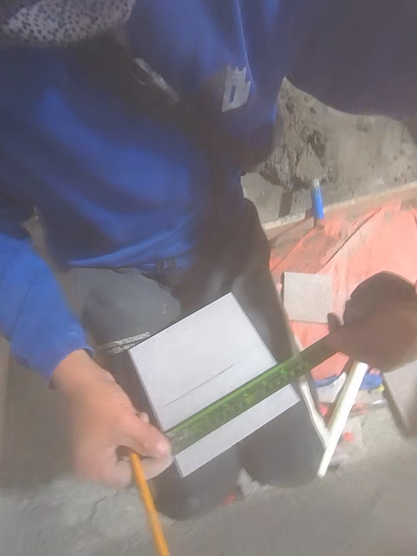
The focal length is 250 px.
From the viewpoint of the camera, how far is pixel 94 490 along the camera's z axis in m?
0.63

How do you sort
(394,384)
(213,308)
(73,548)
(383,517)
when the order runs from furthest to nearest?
(394,384)
(73,548)
(383,517)
(213,308)

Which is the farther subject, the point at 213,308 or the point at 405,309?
the point at 213,308

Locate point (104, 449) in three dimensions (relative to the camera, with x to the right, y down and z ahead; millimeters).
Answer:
(-95, 157, 231)

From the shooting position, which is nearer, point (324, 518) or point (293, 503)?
point (324, 518)

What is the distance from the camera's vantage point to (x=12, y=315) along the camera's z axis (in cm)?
26.1

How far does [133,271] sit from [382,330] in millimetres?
331

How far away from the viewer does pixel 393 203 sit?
896 millimetres

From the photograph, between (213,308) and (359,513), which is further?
(359,513)

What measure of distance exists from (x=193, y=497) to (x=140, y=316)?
210 millimetres

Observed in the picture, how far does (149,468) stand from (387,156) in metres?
1.15

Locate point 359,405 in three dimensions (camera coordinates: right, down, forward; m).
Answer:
(0.428, 0.362, 0.717)

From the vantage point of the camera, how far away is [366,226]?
2.885ft

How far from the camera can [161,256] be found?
1.319ft

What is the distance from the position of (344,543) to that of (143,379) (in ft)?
1.54

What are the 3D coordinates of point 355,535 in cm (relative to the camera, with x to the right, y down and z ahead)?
(25.4, 44.4, 43.5)

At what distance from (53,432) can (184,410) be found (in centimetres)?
61.3

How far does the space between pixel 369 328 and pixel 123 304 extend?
0.30 meters

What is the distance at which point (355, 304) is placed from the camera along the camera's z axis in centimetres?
28.8

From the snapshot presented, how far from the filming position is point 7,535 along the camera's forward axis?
605mm

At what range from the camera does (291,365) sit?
0.974 ft

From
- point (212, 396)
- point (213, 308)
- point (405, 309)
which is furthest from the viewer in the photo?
point (213, 308)

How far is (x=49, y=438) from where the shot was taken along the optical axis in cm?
67.0
